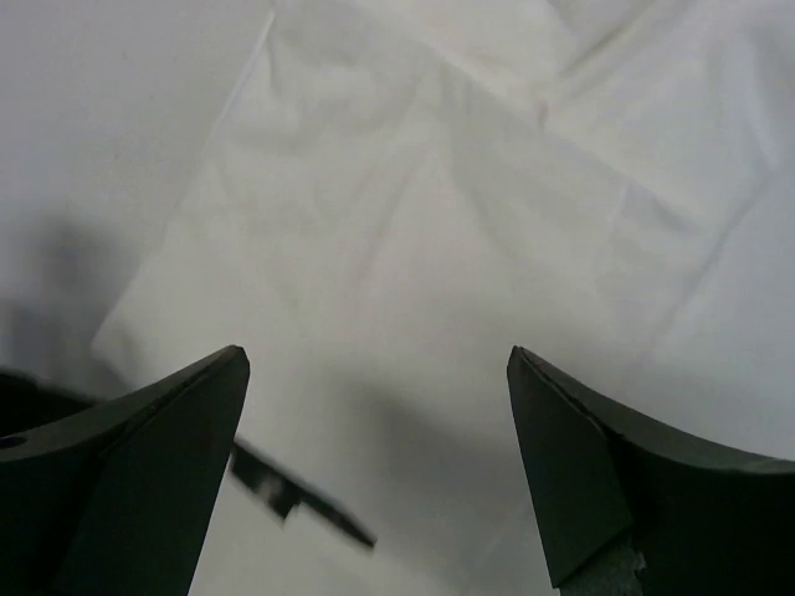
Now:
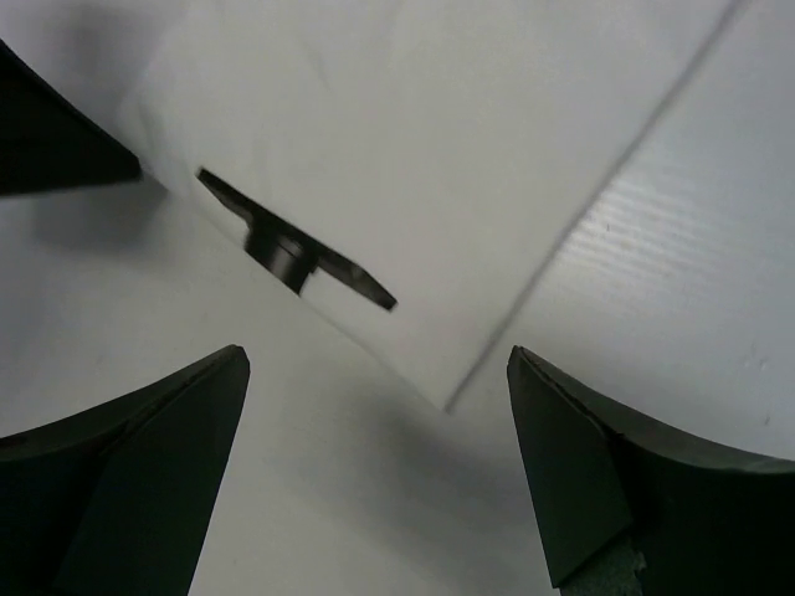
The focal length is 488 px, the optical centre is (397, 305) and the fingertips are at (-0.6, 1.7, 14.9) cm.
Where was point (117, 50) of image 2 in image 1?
[97, 271]
